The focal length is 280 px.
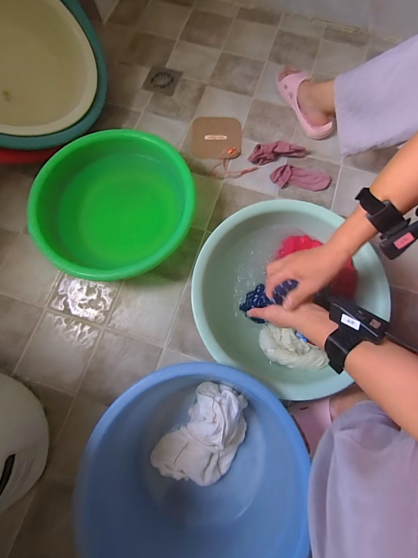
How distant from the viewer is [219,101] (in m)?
0.791

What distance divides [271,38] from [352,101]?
0.500 meters

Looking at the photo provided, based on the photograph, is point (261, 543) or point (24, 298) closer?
point (261, 543)

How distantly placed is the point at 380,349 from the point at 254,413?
37.1 cm

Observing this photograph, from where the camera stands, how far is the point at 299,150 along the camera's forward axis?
2.356 feet

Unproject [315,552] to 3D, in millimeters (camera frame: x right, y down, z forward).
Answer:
(106, 258, 302)

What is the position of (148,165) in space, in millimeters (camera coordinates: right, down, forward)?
(-152, -300, 706)

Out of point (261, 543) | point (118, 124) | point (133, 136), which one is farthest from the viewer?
point (118, 124)

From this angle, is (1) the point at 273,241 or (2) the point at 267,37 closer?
(1) the point at 273,241

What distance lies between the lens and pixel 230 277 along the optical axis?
0.659 m

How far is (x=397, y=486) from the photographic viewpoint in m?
0.270

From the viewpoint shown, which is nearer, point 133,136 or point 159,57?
point 133,136

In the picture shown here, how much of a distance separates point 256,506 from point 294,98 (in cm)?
97.9

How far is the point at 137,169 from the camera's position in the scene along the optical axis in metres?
0.708

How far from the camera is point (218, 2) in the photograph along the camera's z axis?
852 millimetres

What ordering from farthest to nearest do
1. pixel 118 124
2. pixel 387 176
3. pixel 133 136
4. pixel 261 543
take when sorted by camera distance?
pixel 118 124, pixel 133 136, pixel 261 543, pixel 387 176

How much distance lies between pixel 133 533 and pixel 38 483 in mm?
231

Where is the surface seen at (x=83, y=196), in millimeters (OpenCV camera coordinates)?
(-304, -213, 696)

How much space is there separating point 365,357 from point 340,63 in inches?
36.01

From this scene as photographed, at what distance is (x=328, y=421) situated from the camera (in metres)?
0.571

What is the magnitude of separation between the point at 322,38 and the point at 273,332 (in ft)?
3.221

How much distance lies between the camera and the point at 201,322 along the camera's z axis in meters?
0.558

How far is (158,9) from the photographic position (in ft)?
2.786
